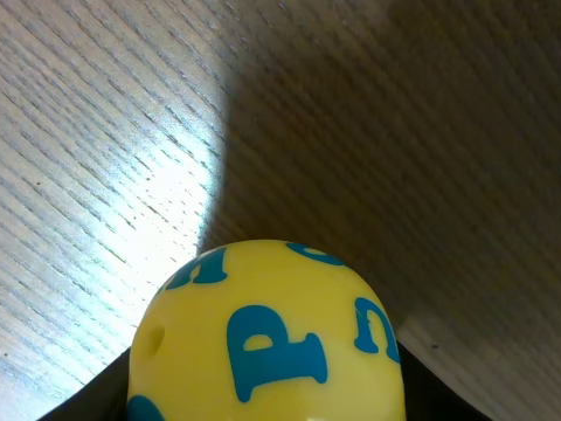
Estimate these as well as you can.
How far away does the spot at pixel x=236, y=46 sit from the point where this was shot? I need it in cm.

8 centimeters.

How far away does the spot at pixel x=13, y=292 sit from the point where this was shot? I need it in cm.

11 centimeters.

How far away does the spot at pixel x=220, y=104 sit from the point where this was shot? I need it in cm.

9 centimeters.

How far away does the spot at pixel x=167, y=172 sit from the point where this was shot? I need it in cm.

10 centimeters.

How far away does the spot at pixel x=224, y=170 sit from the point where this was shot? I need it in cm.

10 centimeters.

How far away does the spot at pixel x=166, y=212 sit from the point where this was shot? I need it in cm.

10 centimeters.

